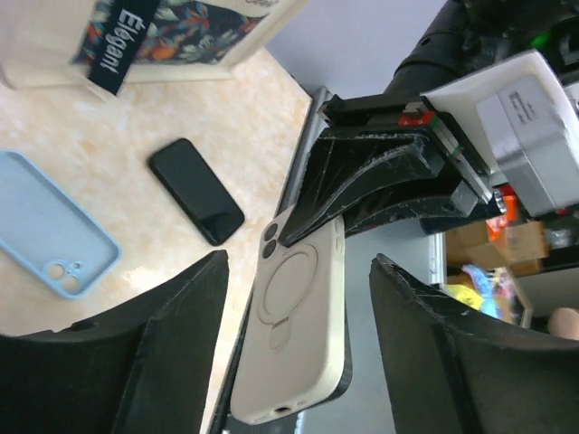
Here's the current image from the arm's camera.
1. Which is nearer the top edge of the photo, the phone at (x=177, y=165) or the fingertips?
the phone at (x=177, y=165)
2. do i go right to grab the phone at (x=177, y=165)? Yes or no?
no
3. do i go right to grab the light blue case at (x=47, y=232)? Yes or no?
no
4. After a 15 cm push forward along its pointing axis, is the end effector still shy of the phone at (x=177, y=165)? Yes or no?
yes
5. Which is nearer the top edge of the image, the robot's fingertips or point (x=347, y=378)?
the robot's fingertips
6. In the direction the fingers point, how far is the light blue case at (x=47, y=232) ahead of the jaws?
13.0 cm
